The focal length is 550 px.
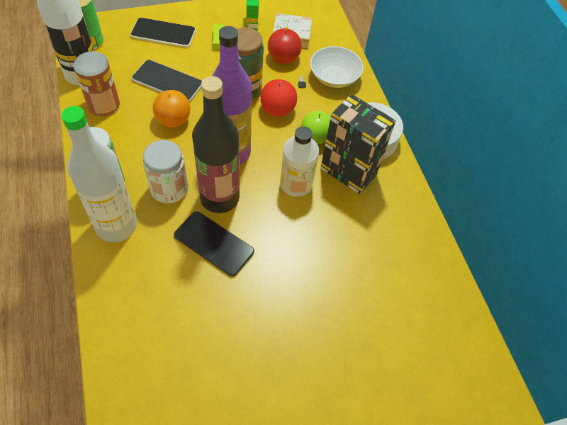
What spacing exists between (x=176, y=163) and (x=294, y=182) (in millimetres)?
221

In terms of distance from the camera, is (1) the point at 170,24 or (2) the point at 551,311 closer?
(2) the point at 551,311

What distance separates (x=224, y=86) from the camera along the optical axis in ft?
3.028

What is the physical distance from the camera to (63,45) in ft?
3.575

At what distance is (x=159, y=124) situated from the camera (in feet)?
3.740

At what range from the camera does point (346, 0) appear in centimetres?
271.5

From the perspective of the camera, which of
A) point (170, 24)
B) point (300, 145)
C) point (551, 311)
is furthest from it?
point (170, 24)

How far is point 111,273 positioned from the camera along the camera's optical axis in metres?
0.959

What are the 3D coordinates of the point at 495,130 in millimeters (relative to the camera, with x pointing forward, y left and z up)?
(1103, -426, 165)

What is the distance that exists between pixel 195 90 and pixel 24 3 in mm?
1858

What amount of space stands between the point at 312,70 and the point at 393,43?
15.38 inches

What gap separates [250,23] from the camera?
4.153 ft

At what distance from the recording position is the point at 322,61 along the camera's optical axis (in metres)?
1.245

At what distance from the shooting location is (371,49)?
64.06 inches

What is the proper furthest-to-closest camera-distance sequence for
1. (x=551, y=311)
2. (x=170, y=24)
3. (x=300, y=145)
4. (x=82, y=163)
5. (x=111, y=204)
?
(x=170, y=24)
(x=551, y=311)
(x=300, y=145)
(x=111, y=204)
(x=82, y=163)

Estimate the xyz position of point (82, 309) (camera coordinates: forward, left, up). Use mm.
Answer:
(921, 338, -164)

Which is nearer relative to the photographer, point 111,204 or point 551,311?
point 111,204

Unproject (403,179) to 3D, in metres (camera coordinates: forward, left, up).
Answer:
(1.104, -0.242, 0.066)

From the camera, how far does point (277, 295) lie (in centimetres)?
95.6

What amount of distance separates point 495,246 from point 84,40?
0.961 meters

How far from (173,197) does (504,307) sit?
0.747 metres

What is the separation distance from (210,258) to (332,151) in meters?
0.305

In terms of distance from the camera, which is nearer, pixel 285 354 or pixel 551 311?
pixel 285 354
